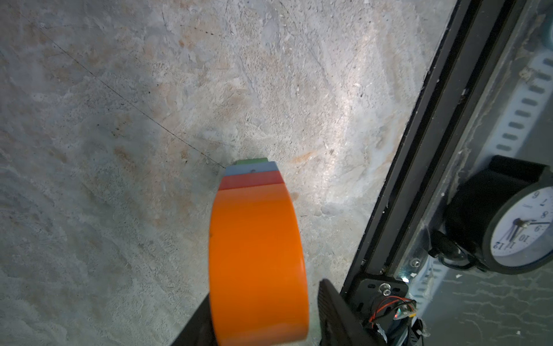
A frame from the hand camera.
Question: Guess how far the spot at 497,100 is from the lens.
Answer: Approximately 18.9 cm.

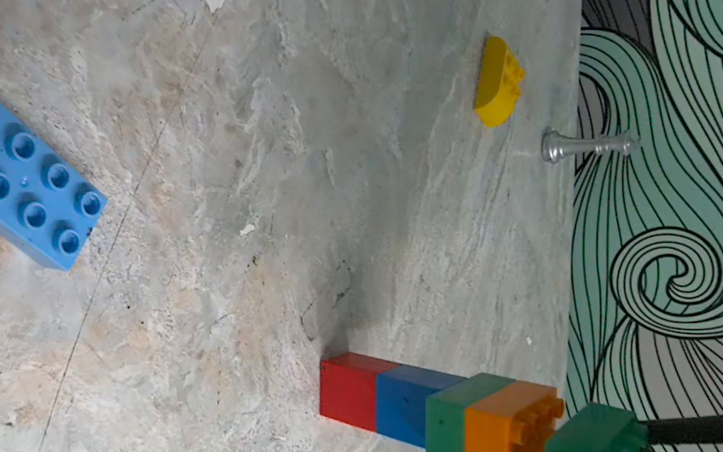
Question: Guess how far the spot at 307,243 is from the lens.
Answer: Approximately 34.5 cm.

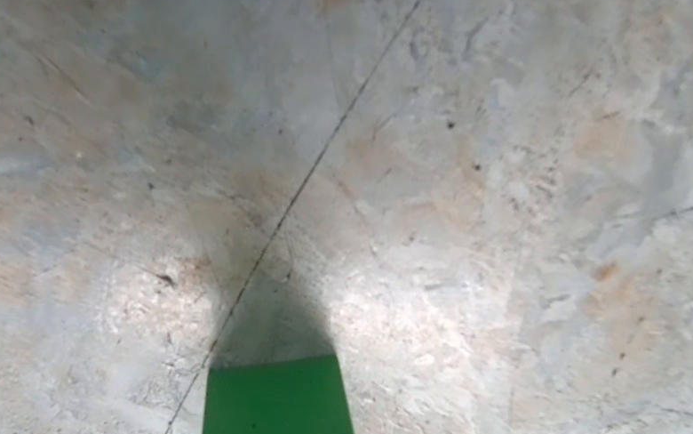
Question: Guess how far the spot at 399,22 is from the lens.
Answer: Approximately 11.8 cm.

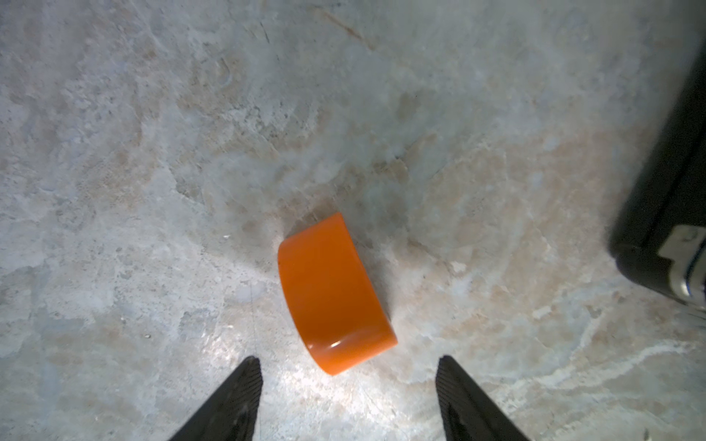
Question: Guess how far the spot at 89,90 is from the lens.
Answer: Approximately 11.4 cm.

